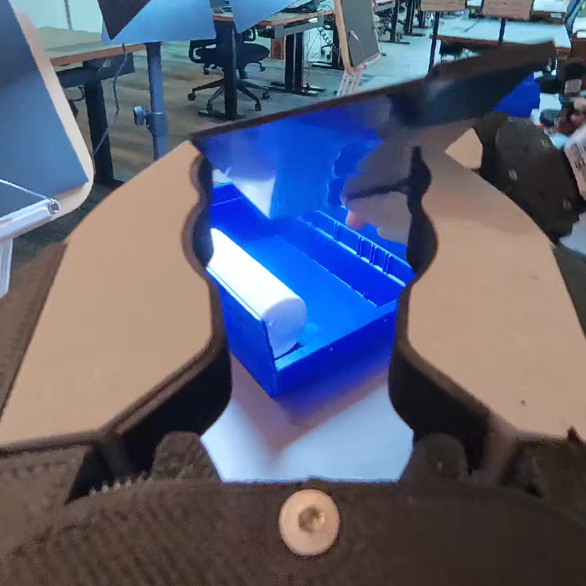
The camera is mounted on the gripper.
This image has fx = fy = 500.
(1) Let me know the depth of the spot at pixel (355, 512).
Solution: about 5.7 centimetres
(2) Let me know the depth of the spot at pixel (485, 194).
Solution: about 10.2 centimetres
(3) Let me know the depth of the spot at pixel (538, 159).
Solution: about 28.7 centimetres
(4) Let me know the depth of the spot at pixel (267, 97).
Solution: about 418.7 centimetres
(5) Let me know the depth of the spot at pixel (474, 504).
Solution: about 5.7 centimetres
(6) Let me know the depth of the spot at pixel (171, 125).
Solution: about 346.1 centimetres
